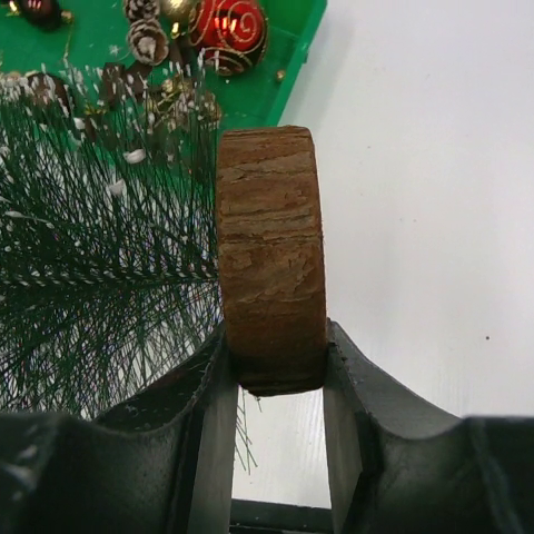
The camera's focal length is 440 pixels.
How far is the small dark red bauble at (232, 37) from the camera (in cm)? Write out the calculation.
Actual size ≈ 7.3 cm
Opposite edges: (190, 37), (267, 37)
Size in pixels = 267 - 190 = 77 px
Distance = focal length · actual size / size in pixels = 440 · 7.3 / 77 = 41.7 cm
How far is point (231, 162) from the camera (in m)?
0.112
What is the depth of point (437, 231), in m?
0.450
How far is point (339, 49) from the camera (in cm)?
48.2
